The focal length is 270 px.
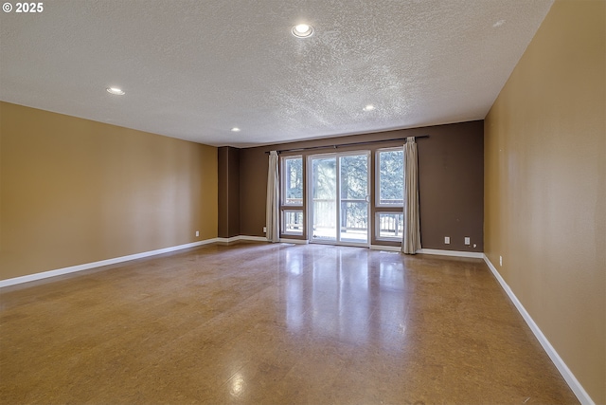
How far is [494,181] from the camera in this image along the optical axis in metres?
3.84

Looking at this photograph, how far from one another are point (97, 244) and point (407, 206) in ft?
18.7

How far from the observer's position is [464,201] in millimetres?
4980

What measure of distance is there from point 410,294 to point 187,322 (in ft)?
8.12

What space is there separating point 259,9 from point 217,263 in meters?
4.03

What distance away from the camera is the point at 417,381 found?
1715 millimetres

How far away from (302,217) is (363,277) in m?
3.07

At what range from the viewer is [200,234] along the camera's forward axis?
667cm

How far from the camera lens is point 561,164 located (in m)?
1.78

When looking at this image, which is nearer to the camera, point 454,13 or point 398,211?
point 454,13

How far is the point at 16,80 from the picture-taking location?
9.68 feet

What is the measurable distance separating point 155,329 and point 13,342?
3.51ft

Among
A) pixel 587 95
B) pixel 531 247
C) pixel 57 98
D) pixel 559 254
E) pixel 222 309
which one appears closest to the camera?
pixel 587 95

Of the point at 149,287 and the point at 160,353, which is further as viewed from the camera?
the point at 149,287

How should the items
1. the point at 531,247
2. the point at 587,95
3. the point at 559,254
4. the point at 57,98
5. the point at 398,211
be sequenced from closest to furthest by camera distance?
the point at 587,95 < the point at 559,254 < the point at 531,247 < the point at 57,98 < the point at 398,211

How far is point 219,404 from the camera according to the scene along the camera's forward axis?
153cm

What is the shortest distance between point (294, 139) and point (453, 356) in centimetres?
534

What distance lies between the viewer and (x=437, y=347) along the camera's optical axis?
6.85 ft

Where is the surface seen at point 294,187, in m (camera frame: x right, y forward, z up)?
(-0.23, 6.93, 0.39)

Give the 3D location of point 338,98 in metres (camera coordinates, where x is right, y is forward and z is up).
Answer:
(0.48, 3.66, 1.42)

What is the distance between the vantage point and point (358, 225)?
6176 mm

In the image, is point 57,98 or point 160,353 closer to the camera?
point 160,353

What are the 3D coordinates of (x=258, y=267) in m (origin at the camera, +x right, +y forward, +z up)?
(-0.75, 4.50, -1.09)
